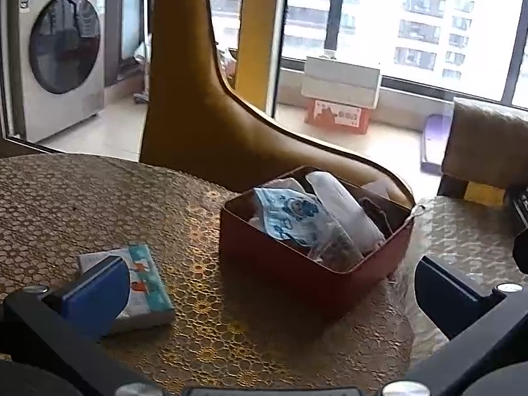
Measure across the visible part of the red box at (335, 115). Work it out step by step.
True span ≈ 34.1 cm
Edge pixels: (306, 110), (368, 122)
Apparent span = √((368 - 306)² + (122 - 110)²) = 63 px
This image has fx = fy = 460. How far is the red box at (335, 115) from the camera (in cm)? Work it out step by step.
Distance from the camera = focal length · true span / apparent span = 460 · 34.1 / 63 = 249.0 cm
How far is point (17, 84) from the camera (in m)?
1.687
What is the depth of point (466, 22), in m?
2.317
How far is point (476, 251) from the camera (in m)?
0.671
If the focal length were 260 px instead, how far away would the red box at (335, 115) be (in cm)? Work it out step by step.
Distance from the camera = focal length · true span / apparent span = 260 · 34.1 / 63 = 140.7 cm
